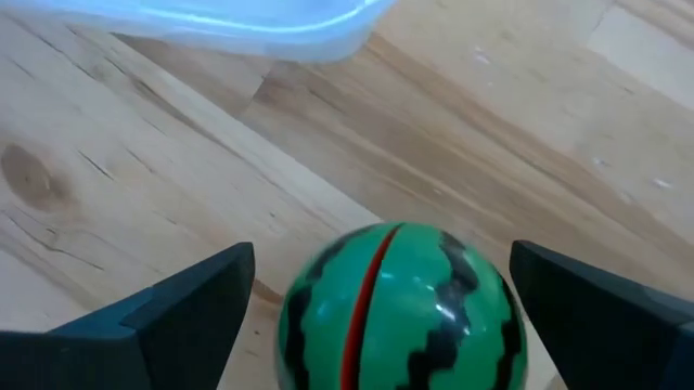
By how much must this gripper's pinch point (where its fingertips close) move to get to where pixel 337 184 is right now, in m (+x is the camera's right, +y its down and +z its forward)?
(-0.015, -0.023, 0.019)

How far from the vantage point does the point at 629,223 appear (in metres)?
0.119

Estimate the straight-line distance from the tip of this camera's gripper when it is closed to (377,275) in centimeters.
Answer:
3.3

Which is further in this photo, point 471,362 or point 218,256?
point 218,256

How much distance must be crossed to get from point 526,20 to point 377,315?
0.373 ft

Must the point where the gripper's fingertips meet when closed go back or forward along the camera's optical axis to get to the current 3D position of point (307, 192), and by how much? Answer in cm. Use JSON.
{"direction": "forward", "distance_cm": 2.0}

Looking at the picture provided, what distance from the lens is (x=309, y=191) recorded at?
0.129 meters

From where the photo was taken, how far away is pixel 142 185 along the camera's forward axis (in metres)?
0.135

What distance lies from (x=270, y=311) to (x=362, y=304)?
2.69 inches

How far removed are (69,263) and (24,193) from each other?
34mm

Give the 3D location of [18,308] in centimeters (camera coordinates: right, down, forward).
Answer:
(-13.4, 4.5, 14.1)

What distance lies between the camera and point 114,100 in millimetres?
136

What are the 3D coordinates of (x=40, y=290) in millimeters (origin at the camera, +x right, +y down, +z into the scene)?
(-125, 38, 140)

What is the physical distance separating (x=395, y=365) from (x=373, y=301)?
0.013 meters

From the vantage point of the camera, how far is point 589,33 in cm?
11.9

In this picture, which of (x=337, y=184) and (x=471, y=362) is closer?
(x=471, y=362)

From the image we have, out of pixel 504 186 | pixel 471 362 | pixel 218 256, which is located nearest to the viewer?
pixel 471 362

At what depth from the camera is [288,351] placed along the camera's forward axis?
79mm

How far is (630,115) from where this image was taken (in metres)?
0.118

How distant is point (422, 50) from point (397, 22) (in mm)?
14

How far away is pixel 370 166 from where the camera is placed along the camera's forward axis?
0.417ft

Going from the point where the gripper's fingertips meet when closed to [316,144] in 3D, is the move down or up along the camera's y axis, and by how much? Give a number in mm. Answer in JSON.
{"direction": "up", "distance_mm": 38}

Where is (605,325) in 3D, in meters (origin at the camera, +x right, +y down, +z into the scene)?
(0.052, 0.026, 0.071)

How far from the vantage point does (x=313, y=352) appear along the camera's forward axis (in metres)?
0.074

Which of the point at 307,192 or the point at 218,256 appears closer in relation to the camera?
the point at 218,256

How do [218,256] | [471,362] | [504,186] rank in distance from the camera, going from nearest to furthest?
[471,362] → [218,256] → [504,186]
